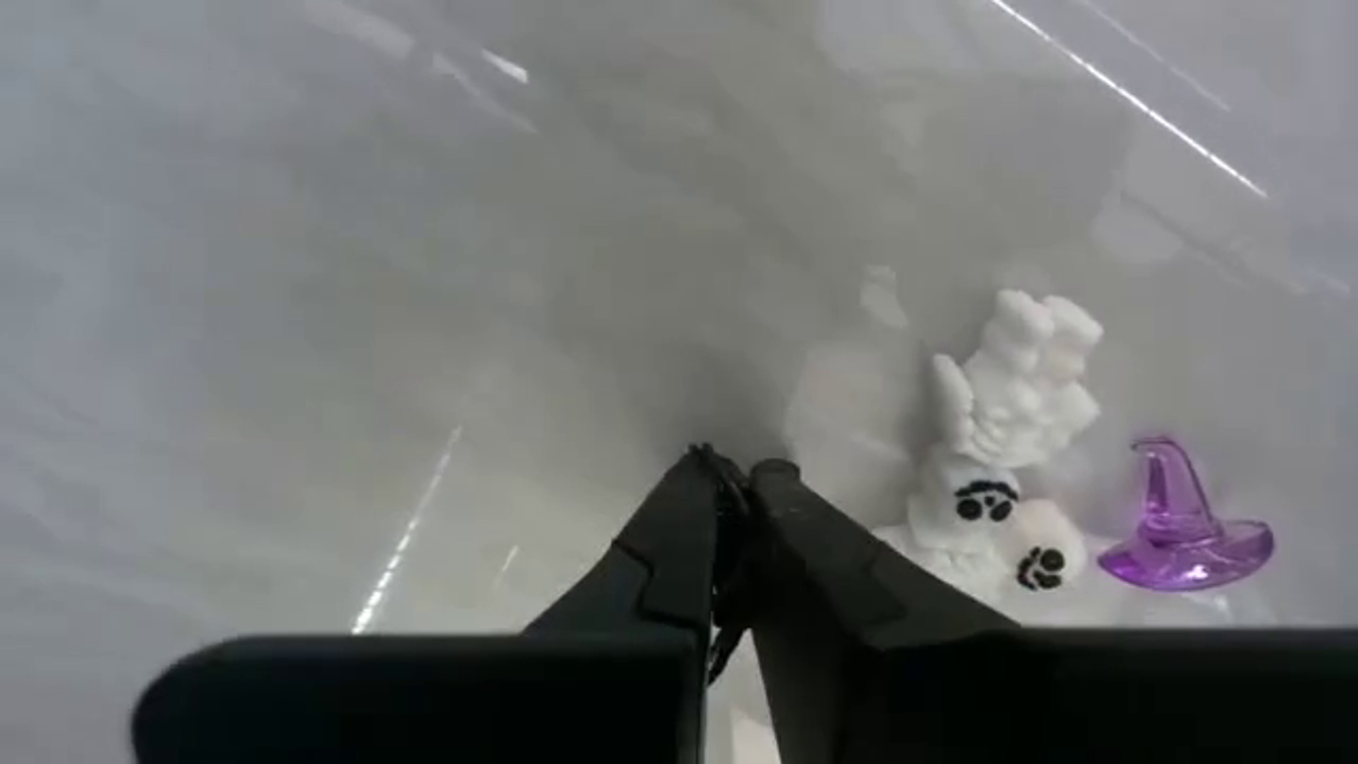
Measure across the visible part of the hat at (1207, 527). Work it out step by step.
Actual size ≈ 2.2 cm
Endpoints: (1140, 508), (1273, 546)
Size in pixels = √((1273 − 1140)² + (546 − 508)²) = 138 px
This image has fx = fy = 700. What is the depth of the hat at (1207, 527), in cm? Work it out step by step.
Depth = focal length × actual size / size in pixels = 700 × 2.2 / 138 = 11.2 cm
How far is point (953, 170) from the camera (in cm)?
7.5
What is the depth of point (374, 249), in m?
0.075
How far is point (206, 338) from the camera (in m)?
0.078
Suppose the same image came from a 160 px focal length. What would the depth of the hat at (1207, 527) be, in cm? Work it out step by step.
Depth = focal length × actual size / size in pixels = 160 × 2.2 / 138 = 2.6 cm
